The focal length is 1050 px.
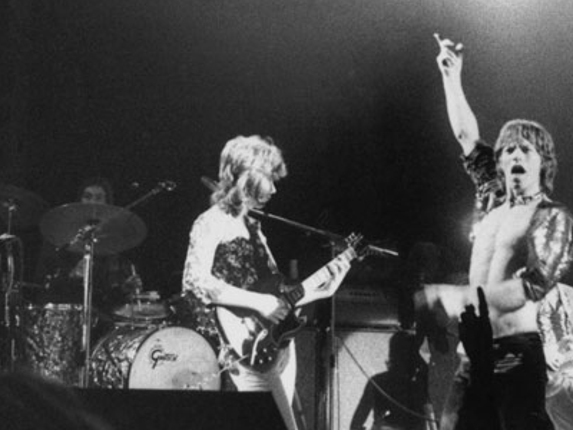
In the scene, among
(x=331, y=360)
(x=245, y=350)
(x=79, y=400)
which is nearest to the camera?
(x=79, y=400)

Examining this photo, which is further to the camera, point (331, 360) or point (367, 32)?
point (367, 32)

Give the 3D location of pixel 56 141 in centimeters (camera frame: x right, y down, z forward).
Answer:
(-218, -70, 996)

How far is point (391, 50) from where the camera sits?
10.7m

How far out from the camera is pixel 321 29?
10601mm

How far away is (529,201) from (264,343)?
2067 millimetres

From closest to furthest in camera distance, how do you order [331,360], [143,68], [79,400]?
[79,400] → [331,360] → [143,68]

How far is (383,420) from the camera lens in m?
8.60

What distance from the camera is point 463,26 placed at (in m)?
10.5

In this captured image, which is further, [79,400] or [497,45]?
[497,45]

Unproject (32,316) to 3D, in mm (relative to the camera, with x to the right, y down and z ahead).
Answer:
(-2049, 814, 8429)

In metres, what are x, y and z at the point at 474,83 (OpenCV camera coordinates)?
(1.90, -1.32, 10.56)

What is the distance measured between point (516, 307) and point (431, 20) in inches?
248

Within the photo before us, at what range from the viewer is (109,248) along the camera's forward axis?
8.69 m

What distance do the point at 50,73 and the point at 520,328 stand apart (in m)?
6.44

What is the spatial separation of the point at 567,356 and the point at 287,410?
2.40 m

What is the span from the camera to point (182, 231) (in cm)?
1038

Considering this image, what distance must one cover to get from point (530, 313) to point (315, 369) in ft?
13.5

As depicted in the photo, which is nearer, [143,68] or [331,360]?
[331,360]

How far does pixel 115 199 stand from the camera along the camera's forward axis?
33.9ft

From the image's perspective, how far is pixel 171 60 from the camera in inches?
408

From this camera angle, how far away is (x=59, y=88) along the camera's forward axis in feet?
32.5

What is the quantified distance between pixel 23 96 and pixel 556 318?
498 cm
